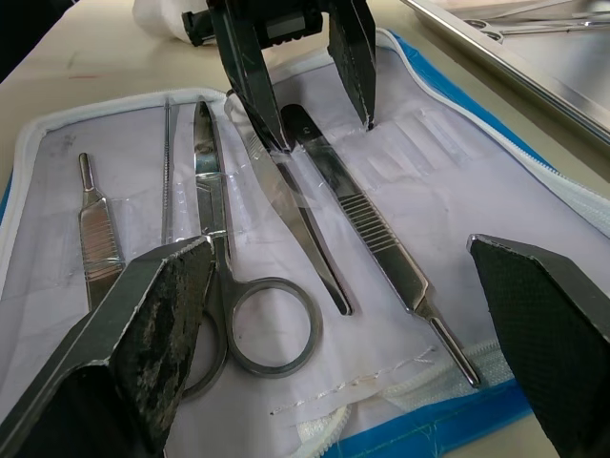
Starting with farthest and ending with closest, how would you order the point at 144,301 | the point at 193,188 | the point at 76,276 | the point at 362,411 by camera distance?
1. the point at 193,188
2. the point at 76,276
3. the point at 362,411
4. the point at 144,301

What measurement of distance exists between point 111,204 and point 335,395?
3.78 inches

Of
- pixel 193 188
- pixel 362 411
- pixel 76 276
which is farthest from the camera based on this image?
pixel 193 188

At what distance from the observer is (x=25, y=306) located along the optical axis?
0.330 ft

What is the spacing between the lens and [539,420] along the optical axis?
7.4 cm

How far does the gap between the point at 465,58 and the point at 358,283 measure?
159mm

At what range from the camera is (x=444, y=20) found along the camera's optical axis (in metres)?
0.22

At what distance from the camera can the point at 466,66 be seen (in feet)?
0.62

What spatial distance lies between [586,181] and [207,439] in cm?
13.5

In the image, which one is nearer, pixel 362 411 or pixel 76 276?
pixel 362 411

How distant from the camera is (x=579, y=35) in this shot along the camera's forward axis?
21.0cm

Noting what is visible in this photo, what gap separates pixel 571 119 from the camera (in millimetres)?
147

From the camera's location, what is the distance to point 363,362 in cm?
9.0

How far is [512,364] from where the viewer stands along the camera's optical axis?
0.08 metres

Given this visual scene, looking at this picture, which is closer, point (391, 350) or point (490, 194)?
point (391, 350)

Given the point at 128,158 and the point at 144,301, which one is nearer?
the point at 144,301

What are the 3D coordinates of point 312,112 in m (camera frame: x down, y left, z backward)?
(-0.049, -0.002, -0.158)

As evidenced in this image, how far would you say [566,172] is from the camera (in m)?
0.13

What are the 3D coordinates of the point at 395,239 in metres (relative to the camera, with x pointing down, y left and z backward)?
(0.004, -0.026, -0.111)

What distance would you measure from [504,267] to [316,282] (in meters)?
0.05

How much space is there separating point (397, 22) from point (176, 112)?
0.16 metres

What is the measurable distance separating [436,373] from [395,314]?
17mm

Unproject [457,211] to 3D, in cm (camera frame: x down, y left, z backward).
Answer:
(-0.5, -4.7, -11.8)
